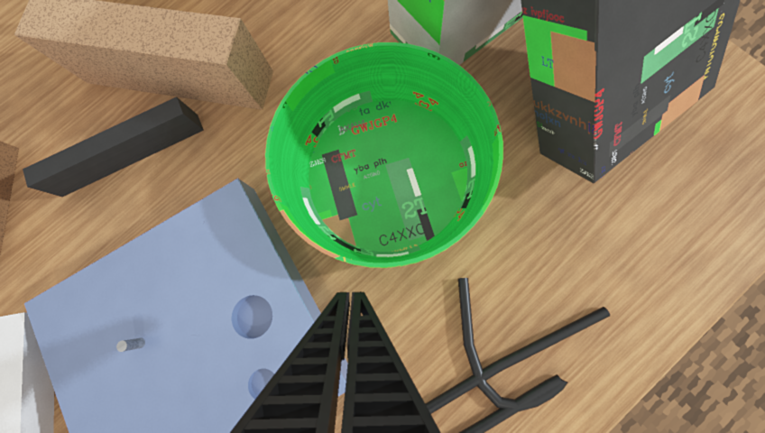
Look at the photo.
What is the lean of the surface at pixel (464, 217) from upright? roughly 19°
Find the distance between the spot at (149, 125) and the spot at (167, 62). roughly 4.3 cm
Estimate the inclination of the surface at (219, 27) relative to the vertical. roughly 90°
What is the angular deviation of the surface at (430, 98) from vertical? roughly 24°
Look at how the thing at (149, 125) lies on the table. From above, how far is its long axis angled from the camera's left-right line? roughly 25°
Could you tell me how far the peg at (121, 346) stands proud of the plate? roughly 1.4 cm
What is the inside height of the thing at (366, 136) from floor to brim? roughly 4.1 cm
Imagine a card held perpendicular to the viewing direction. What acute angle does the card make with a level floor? roughly 13°
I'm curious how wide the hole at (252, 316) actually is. roughly 2.3 cm
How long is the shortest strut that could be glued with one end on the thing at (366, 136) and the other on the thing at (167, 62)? roughly 3.8 cm
